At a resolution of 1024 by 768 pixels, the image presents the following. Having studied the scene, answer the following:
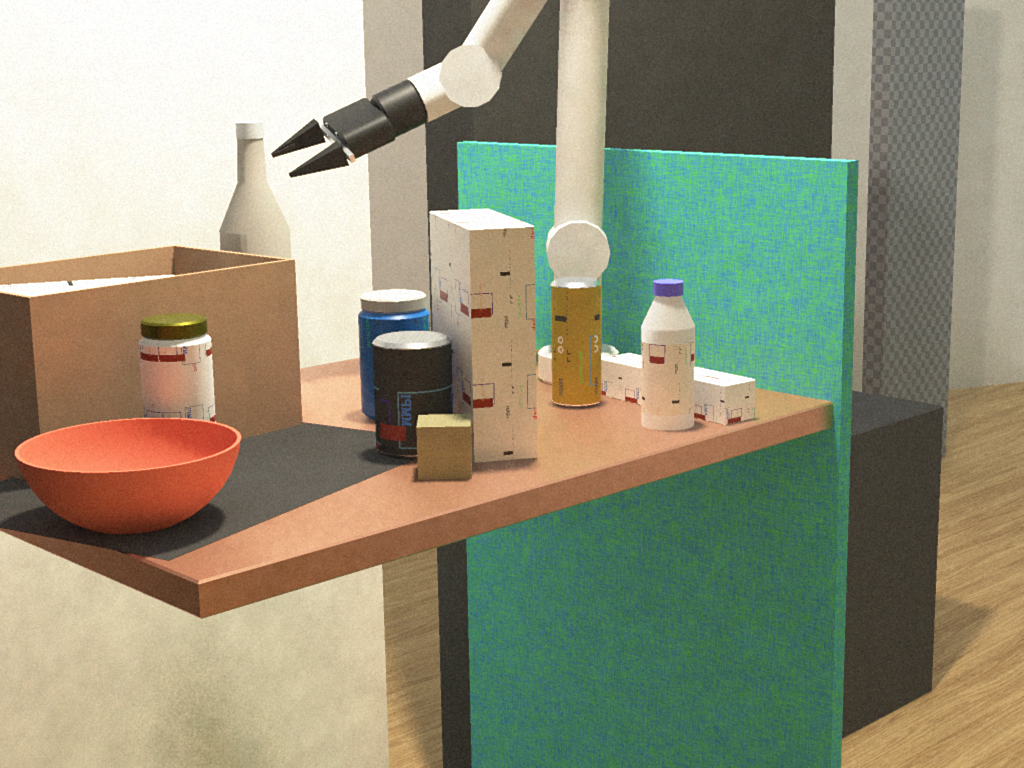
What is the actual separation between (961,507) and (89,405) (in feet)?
10.839

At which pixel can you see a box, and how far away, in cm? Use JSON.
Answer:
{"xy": [488, 326], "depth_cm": 145.2}

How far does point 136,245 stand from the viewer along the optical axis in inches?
78.43

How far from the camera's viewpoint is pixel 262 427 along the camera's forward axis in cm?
159.8

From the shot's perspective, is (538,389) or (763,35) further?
(763,35)

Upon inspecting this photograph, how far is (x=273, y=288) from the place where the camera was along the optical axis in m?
1.586

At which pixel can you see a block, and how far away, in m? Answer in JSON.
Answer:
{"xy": [444, 446], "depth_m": 1.418}

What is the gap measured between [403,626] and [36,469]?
232.5 cm

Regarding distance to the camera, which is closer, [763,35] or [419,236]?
[763,35]

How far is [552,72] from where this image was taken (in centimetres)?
242.0

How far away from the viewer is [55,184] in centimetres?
190.4

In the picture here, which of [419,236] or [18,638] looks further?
[419,236]

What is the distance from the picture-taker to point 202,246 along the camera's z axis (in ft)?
6.757

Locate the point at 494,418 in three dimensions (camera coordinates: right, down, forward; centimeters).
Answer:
(-1.6, 3.2, 147.1)

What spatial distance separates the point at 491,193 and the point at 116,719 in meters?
0.834

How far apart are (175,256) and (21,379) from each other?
345 mm

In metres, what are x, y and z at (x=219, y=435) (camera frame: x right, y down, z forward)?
(-0.249, 0.044, 1.360)

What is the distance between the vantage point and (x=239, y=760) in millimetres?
2219

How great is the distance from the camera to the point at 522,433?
1481 millimetres
